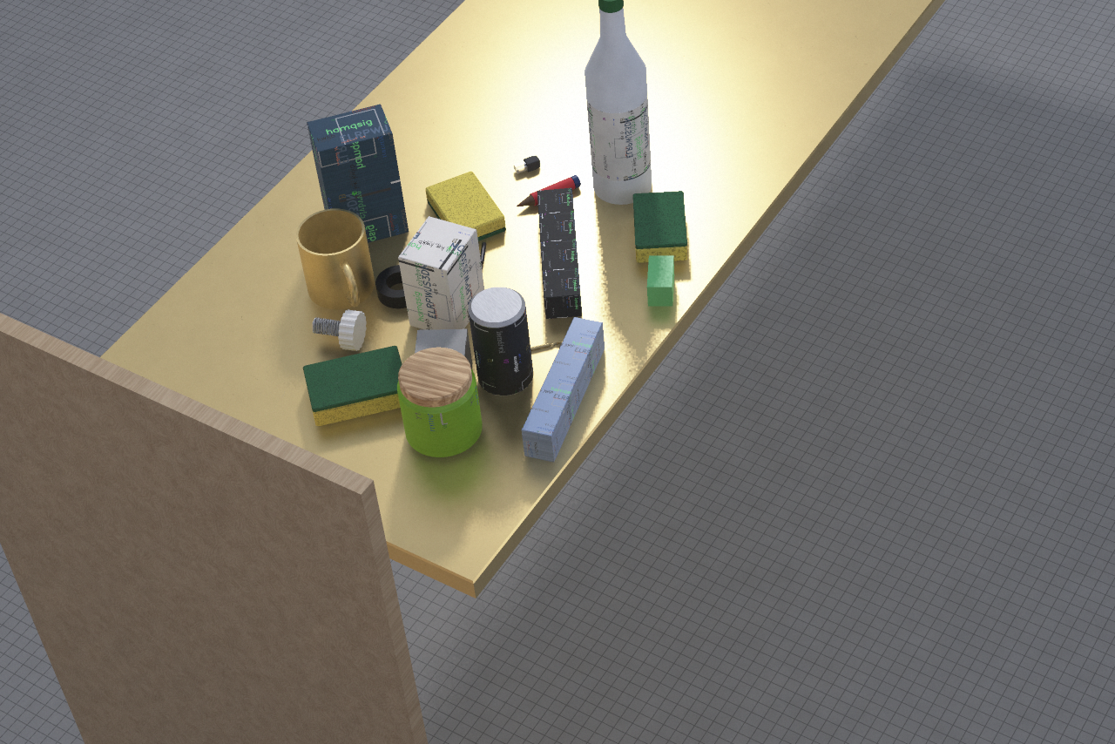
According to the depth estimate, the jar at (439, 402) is 2.31 m from the camera.
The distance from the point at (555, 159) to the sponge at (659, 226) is 0.22 m.
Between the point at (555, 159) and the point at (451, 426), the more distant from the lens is the point at (555, 159).
